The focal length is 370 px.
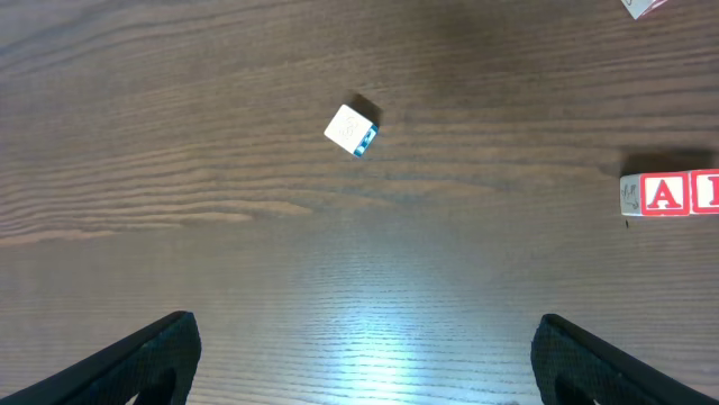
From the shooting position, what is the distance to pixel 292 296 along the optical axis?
340 millimetres

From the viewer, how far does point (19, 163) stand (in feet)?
1.339

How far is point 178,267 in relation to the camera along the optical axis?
14.39 inches

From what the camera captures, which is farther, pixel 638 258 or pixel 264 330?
pixel 264 330

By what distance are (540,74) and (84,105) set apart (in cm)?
45.5

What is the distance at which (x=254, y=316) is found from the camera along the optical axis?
34.8cm

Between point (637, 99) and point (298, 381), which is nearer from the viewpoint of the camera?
point (637, 99)

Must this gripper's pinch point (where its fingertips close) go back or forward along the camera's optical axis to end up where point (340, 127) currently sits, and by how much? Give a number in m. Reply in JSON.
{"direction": "forward", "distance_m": 0.203}

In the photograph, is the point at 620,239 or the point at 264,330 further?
the point at 264,330

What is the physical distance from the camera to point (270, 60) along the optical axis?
1.130ft

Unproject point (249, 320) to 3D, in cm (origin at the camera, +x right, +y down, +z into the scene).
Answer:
(-10.8, 11.1, 34.9)

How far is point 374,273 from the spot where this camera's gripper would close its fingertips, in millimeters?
231

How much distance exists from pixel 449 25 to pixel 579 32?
102 millimetres

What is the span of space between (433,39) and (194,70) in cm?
23.3

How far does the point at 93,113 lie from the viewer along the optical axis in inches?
15.25

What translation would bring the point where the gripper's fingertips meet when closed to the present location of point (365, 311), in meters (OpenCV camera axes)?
(0.004, 0.062, 0.230)

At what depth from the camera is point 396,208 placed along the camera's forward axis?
0.320 metres

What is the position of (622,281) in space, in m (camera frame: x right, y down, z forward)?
(0.204, 0.061, 0.283)

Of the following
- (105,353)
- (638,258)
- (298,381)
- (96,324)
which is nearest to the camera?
(105,353)

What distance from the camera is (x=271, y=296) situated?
1.129ft

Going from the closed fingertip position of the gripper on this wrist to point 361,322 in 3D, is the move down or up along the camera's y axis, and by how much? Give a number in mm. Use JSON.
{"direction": "down", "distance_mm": 72}

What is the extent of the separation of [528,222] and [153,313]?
371mm

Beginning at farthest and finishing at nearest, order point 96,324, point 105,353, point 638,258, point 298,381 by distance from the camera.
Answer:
point 96,324 > point 298,381 > point 638,258 > point 105,353

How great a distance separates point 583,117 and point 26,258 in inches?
22.92

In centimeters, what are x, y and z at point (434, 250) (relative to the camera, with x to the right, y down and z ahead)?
(6.2, 4.0, 31.3)

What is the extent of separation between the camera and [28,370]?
40.6 cm

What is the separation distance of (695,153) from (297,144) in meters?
0.320
